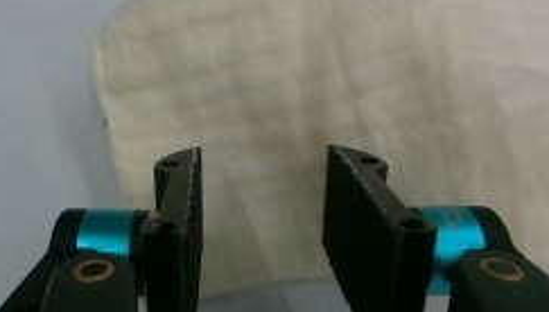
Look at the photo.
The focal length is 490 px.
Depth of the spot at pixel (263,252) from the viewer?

11.2 centimetres.

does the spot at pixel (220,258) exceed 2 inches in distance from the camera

Yes.

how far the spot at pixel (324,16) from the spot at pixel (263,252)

6.8 centimetres.

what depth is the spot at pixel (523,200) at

11.9 centimetres.

